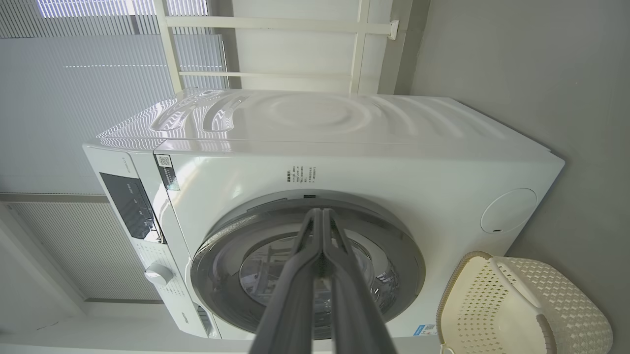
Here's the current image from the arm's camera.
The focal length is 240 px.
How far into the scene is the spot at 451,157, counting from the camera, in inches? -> Roughly 14.4 inches.
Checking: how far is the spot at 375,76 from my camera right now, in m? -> Roughly 1.080 metres.
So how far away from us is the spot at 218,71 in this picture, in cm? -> Roughly 103.4 centimetres.
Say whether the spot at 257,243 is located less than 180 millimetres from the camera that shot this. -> No.
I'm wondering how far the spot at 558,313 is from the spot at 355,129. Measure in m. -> Roughly 0.396 metres.
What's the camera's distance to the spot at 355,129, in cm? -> Roughly 44.2 centimetres.
